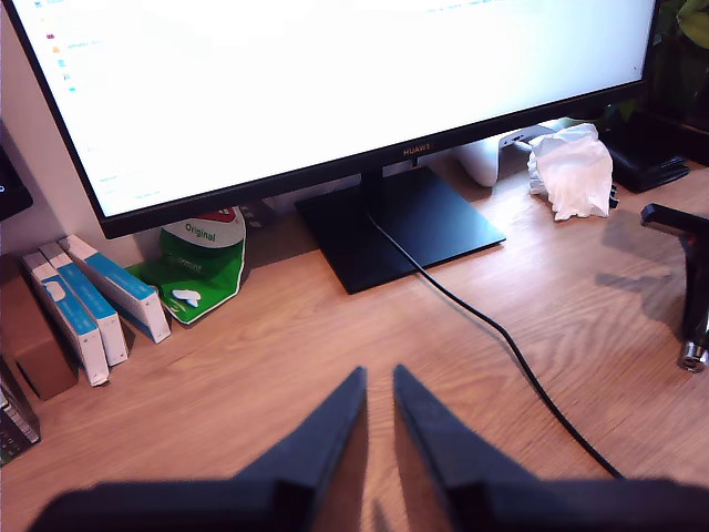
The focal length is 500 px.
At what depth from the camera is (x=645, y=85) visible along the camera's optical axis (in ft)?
1.811

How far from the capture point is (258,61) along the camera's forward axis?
0.386 meters

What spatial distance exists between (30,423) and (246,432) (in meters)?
0.161

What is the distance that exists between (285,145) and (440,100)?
0.496 ft

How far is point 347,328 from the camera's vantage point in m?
0.458

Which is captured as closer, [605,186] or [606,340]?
[606,340]

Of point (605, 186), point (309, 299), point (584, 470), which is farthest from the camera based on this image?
point (605, 186)

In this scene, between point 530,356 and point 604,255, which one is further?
point 604,255

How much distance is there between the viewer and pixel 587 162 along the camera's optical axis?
0.578 meters

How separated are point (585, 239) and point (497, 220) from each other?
9.5 cm

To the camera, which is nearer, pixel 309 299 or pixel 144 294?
pixel 144 294

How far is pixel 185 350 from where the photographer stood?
44.8 cm

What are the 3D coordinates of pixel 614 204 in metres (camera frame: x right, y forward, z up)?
(0.284, 0.579, 0.083)

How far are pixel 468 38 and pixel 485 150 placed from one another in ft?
0.605

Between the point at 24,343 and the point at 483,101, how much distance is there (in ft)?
1.477

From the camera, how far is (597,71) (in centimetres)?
51.8

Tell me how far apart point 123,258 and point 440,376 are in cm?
36.8

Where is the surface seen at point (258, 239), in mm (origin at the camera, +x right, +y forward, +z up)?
(-125, 575, 42)

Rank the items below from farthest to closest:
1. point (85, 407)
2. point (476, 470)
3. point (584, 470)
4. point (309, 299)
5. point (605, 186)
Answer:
point (605, 186)
point (309, 299)
point (85, 407)
point (584, 470)
point (476, 470)

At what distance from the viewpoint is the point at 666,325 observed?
438 mm

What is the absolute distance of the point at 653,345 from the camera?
1.385ft

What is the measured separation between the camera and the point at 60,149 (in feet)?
1.531

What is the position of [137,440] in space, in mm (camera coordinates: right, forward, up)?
(-173, 381, -124)
